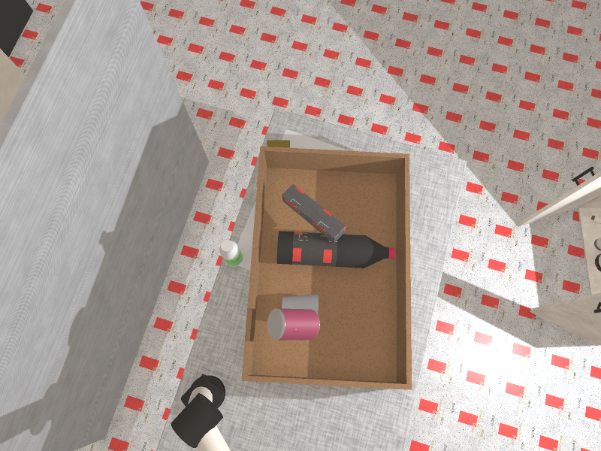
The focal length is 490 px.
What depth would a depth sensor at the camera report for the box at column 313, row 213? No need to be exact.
126 cm
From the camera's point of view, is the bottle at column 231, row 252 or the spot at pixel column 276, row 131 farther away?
The spot at pixel column 276, row 131
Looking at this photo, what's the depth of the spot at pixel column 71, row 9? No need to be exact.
94 cm
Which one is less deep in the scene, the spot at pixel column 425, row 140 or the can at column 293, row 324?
The can at column 293, row 324
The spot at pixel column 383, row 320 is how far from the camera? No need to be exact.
130 cm
